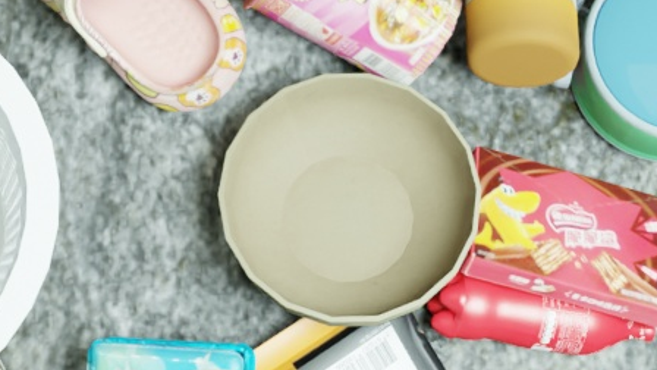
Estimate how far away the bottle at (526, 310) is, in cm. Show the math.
Opposite edges: (427, 303), (655, 336)
True size: about 14.0 cm
Size in the image = sqrt((655 - 427)^2 + (336 - 303)^2) = 230 px
Focal length: about 1350 px
Distance = focal length * true size / size in the image = 1350 * 14.0 / 230 = 82.2 cm
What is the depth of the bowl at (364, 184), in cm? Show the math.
Opposite edges: (216, 194), (480, 194)
True size: about 15.7 cm
Size in the image = 480 - 216 = 264 px
Distance = focal length * true size / size in the image = 1350 * 15.7 / 264 = 80.3 cm
